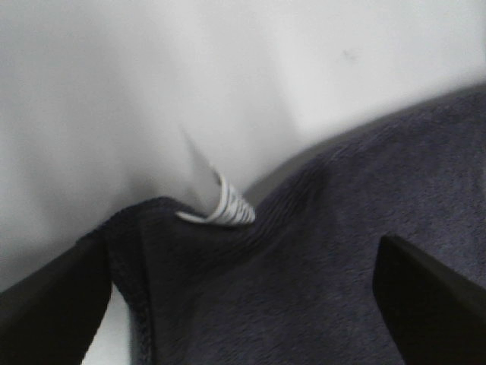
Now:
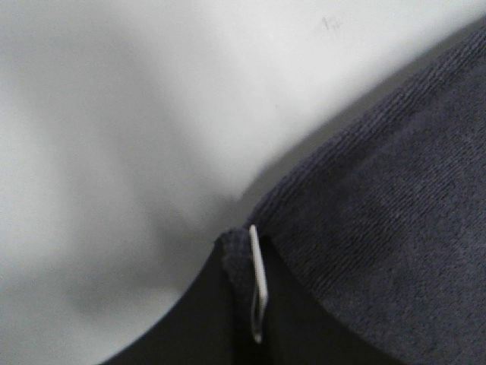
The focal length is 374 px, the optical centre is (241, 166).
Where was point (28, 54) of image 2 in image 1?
[98, 42]
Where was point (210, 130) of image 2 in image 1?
[240, 126]
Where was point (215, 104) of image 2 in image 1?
[245, 104]
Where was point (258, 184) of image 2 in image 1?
[273, 176]
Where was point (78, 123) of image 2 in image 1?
[133, 108]
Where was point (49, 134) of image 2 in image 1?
[109, 115]
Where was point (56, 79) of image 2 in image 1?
[119, 67]
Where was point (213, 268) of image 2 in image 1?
on the gripper
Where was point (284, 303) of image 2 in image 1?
on the gripper
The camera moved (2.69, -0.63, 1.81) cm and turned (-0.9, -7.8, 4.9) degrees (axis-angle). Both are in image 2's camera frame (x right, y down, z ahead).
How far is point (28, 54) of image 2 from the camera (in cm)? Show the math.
In image 1: (98, 42)
Lens distortion: small
Corrected for the turn = (98, 42) rotated by (0.9, 7.8, -4.9) degrees = (143, 51)
Disparity in x = 143 - 28 = 115 px
Pixels from centre = 143 - 241 = -98 px
Depth = (focal length * move right - pixels from centre * move ahead) / disparity = (374 * 2.69 - (-98) * 1.81) / 115 = (1006.06 - (-177.38)) / 115 = 1183.44 / 115 = 10.3 cm
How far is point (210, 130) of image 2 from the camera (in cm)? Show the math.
In image 1: (240, 126)
Lens distortion: small
Corrected for the turn = (240, 126) rotated by (0.9, 7.8, -4.9) degrees = (287, 118)
Disparity in x = 287 - 210 = 77 px
Pixels from centre = 287 - 241 = 46 px
Depth = (focal length * move right - pixels from centre * move ahead) / disparity = (374 * 2.69 - 46 * 1.81) / 77 = (1006.06 - 83.26) / 77 = 922.8 / 77 = 12.0 cm
